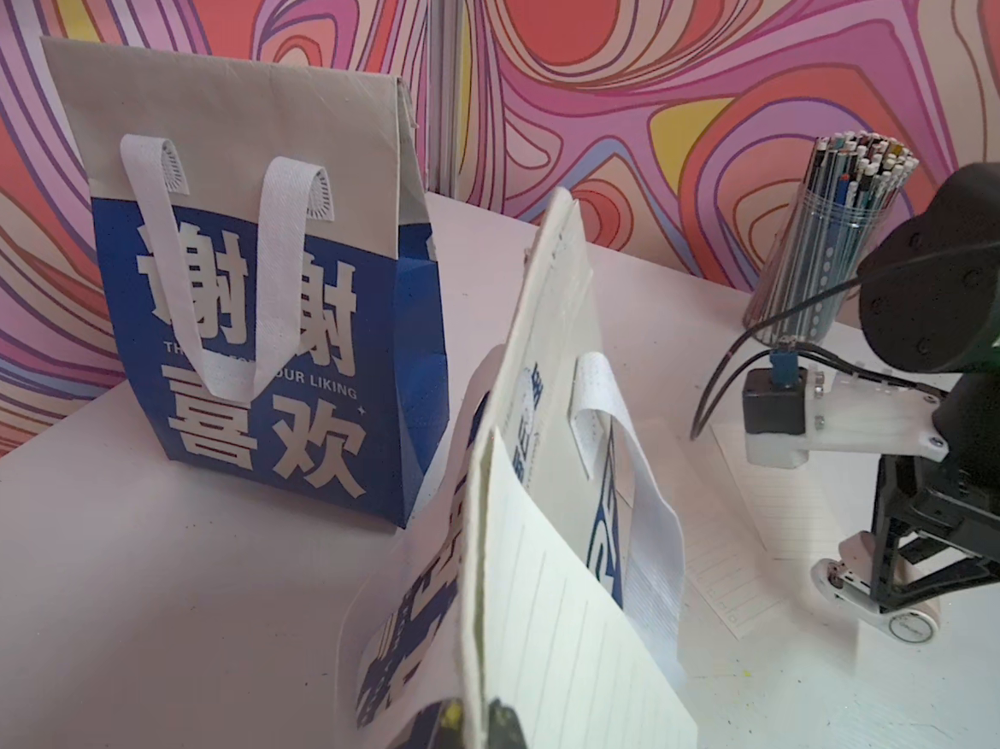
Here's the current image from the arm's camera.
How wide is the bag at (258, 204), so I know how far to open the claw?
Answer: It measures about 0.206 m.
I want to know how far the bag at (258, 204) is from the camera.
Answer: It's 0.308 m away.
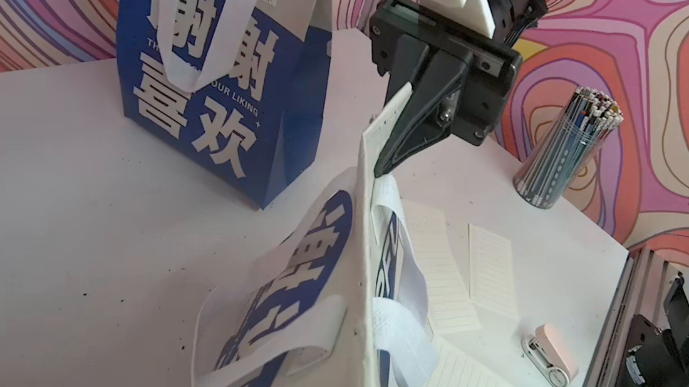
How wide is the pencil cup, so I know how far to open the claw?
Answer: It measures about 0.075 m.
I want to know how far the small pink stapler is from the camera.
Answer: It's 0.494 m away.
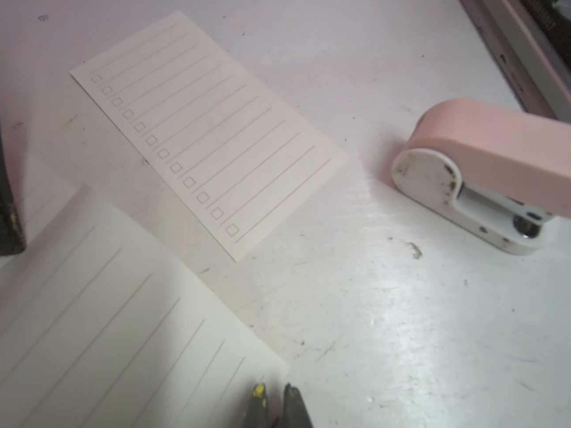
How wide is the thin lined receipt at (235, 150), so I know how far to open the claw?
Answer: It measures about 0.068 m.
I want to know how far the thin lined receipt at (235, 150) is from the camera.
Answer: It's 0.138 m away.
